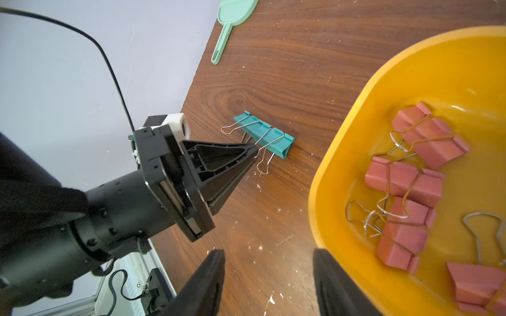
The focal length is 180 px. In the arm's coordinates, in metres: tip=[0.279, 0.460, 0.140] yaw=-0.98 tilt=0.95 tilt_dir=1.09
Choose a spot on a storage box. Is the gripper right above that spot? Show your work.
Storage box: at (342, 153)
Where the gripper would land: (323, 242)
Gap right in the image ≈ 0.038 m
Gap up in the image ≈ 0.070 m
Image right, in the arm's axes = (cos(yaw), sin(yaw)) = (cos(-0.98), sin(-0.98)) = (0.557, -0.830)
Image up, in the arm's axes = (-sin(yaw), cos(yaw)) = (0.830, 0.557)
Move = gap right × image right + gap up × image up = 0.038 × (0.557, -0.830) + 0.070 × (0.830, 0.557) = (0.079, 0.007) m
Goal = tip + move = (0.279, 0.460) + (0.079, 0.007) = (0.358, 0.467) m
Distance to move = √(0.079² + 0.007²) = 0.079 m
Lined up (within 0.02 m)? 0.079 ≥ 0.02, so no
